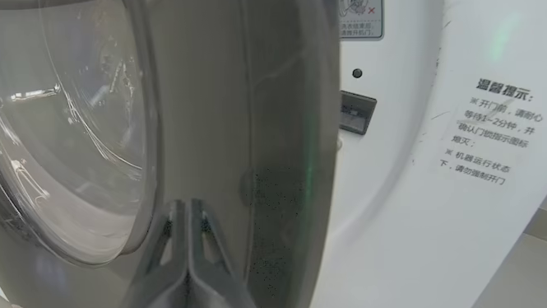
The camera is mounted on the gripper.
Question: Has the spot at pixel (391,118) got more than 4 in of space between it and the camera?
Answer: Yes.

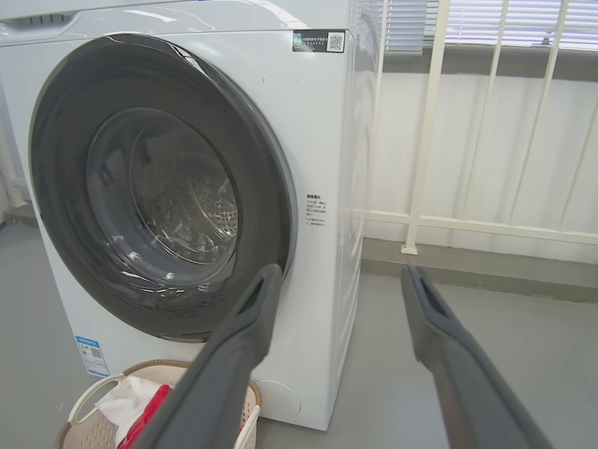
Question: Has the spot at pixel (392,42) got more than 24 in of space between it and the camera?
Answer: Yes.

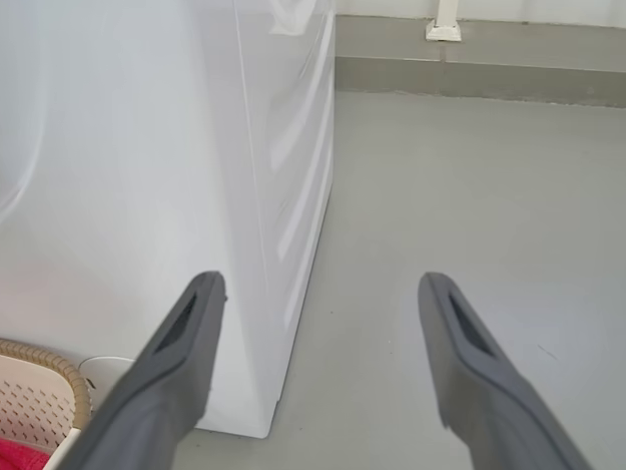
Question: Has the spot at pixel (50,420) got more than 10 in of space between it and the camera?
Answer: Yes.

